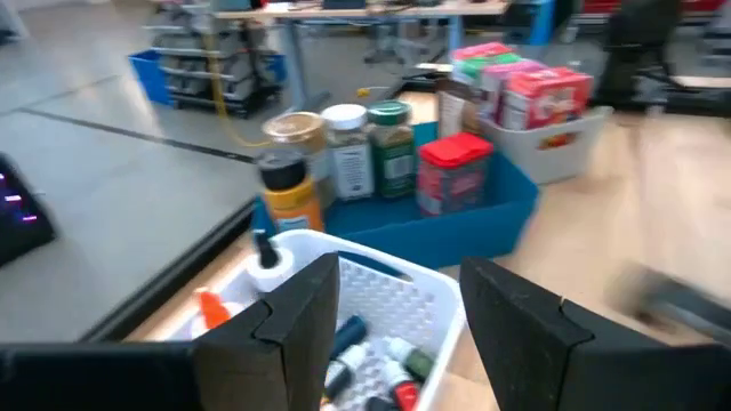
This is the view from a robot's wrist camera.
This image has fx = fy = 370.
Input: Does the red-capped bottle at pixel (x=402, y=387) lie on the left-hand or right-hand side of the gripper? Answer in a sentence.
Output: With the gripper as reference, the red-capped bottle at pixel (x=402, y=387) sits to the right.
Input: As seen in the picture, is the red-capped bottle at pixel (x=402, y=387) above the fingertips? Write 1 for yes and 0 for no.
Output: 0.
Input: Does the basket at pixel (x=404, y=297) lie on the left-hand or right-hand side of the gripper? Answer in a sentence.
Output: With the gripper as reference, the basket at pixel (x=404, y=297) sits to the right.
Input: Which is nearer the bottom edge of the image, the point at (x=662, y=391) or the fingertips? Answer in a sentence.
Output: The point at (x=662, y=391) is nearer the bottom of the image than the fingertips.
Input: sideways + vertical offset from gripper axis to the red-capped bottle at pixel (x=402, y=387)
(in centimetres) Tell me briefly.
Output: The gripper should go 1.2 centimeters right and 13.7 centimeters down.
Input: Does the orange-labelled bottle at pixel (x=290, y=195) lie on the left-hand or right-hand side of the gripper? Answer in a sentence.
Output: With the gripper as reference, the orange-labelled bottle at pixel (x=290, y=195) sits to the left.
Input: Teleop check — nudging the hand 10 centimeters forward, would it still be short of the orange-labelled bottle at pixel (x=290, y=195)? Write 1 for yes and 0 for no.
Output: 1
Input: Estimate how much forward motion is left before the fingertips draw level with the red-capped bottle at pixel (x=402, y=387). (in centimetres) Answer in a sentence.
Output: Counting only the direction the gripper points, the red-capped bottle at pixel (x=402, y=387) is ahead of the jaw tips by 9.1 centimeters.
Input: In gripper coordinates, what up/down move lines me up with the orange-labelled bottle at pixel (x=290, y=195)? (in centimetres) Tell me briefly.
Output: Go 4.4 centimeters down.
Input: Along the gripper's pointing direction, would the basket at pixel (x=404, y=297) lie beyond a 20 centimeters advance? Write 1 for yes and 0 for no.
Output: 0
